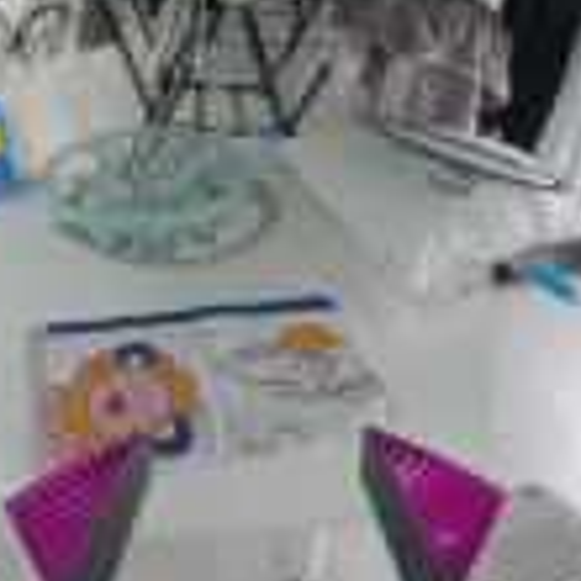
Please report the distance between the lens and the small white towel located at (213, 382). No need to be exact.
18 inches
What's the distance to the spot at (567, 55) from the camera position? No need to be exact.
44 inches
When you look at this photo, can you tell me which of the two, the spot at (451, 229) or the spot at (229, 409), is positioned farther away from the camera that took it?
The spot at (451, 229)
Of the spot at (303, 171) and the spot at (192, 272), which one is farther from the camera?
The spot at (303, 171)
